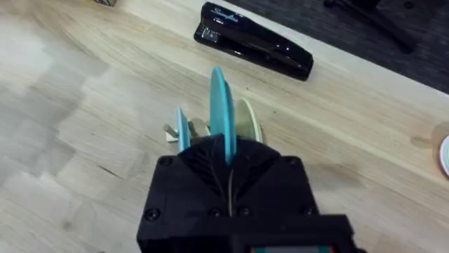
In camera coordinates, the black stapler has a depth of 0.357 m.
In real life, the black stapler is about 0.169 m long.
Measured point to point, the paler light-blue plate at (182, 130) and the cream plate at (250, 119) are 0.068 m apart.
